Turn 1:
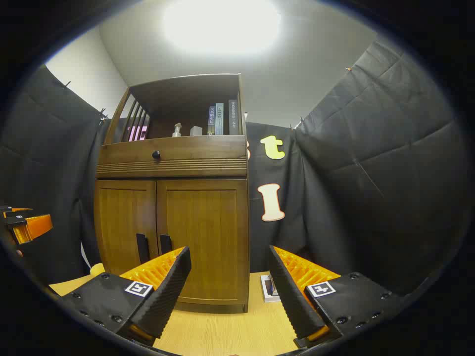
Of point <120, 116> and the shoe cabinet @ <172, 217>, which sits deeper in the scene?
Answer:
Point <120, 116>.
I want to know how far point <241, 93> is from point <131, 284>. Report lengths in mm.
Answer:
721 mm.
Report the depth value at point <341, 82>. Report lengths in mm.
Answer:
652 mm.
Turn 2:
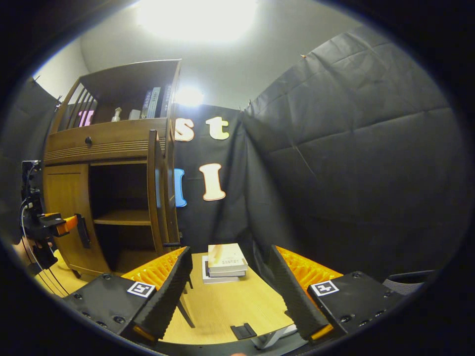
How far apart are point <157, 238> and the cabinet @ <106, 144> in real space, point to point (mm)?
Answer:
436 mm.
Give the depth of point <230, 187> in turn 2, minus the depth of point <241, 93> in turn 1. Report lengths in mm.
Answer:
687 mm.
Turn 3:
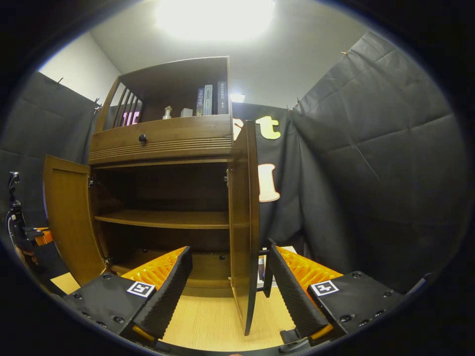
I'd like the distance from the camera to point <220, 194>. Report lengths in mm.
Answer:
782 mm.
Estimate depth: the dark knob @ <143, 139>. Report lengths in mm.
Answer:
421 mm.
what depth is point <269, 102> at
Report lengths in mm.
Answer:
1440 mm.
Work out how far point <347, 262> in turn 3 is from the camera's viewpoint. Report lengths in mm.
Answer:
574 mm.
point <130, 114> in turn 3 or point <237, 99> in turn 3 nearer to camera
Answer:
Point <130, 114> in turn 3.
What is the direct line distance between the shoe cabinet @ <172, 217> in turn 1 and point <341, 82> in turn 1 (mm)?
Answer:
1199 mm.
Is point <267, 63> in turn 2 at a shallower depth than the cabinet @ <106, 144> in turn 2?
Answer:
No.
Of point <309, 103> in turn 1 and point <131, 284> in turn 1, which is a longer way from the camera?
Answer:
Point <309, 103> in turn 1.
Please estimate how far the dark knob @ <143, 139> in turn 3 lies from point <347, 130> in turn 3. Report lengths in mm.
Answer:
880 mm.
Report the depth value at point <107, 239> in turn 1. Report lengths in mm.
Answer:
380 mm.
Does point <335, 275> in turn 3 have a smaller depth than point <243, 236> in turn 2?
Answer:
Yes.
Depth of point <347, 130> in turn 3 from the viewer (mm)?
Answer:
624 mm.
